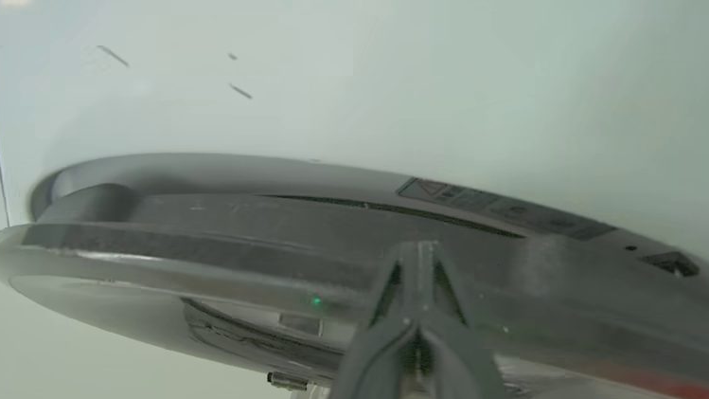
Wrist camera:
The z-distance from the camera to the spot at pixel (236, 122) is 13.4 cm.
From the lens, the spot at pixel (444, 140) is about 11.9 cm away.
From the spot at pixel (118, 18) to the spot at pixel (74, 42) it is 1.9 cm.
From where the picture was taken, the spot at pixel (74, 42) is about 12.3 cm away.
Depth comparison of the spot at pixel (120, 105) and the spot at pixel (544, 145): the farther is the spot at pixel (120, 105).
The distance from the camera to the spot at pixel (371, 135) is 12.3 cm.
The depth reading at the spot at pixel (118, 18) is 11.2 cm.
